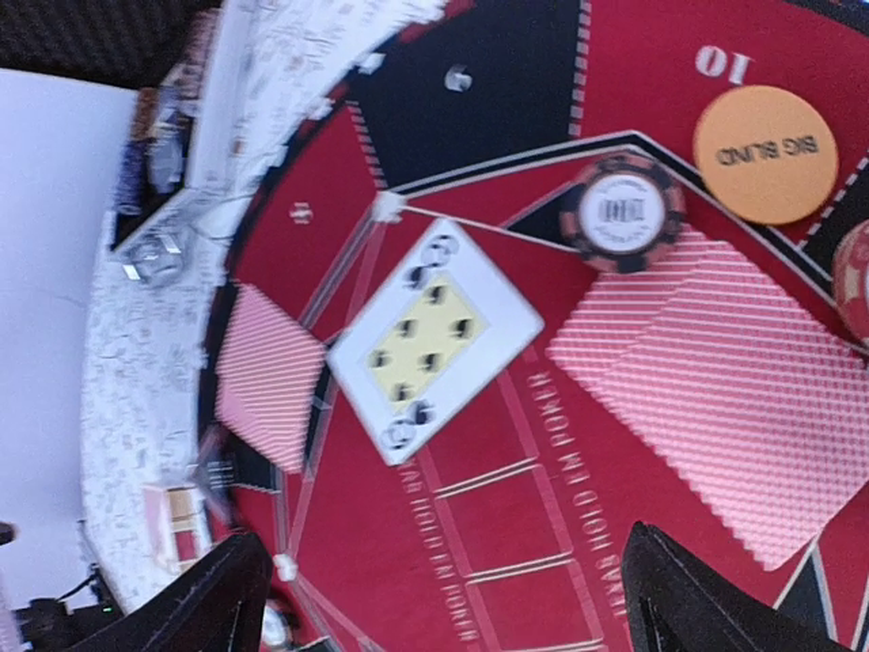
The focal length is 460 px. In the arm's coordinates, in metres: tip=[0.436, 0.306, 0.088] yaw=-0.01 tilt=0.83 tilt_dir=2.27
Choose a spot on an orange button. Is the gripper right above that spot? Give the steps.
Orange button: pixel (765, 154)
Spot straight below the gripper: (559, 498)
Gap right in the image ≈ 0.083 m
Gap up in the image ≈ 0.105 m
Image right, in the arm's axes = (cos(yaw), sin(yaw)) = (cos(-0.01), sin(-0.01)) = (1.000, -0.010)
Image up, in the arm's axes = (-sin(yaw), cos(yaw)) = (0.010, 1.000)
Move = gap right · image right + gap up · image up = 0.083 · (1.000, -0.010) + 0.105 · (0.010, 1.000) = (0.084, 0.104) m
Goal = tip + move = (0.436, 0.306) + (0.084, 0.104) = (0.520, 0.410) m
Length of the move = √(0.084² + 0.104²) = 0.134 m
Lined up (within 0.02 m)? 0.134 ≥ 0.02, so no
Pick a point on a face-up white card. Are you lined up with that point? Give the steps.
Face-up white card: pixel (432, 340)
Spot straight below the gripper: (559, 498)
Gap right in the image ≈ -0.050 m
Gap up in the image ≈ 0.061 m
Image right, in the arm's axes = (cos(yaw), sin(yaw)) = (cos(-0.01), sin(-0.01)) = (1.000, -0.010)
Image up, in the arm's axes = (-sin(yaw), cos(yaw)) = (0.010, 1.000)
Move = gap right · image right + gap up · image up = -0.050 · (1.000, -0.010) + 0.061 · (0.010, 1.000) = (-0.049, 0.061) m
Goal = tip + move = (0.436, 0.306) + (-0.049, 0.061) = (0.387, 0.367) m
Length of the move = √((-0.049)² + 0.061²) = 0.078 m
Lined up (within 0.02 m)? 0.078 ≥ 0.02, so no
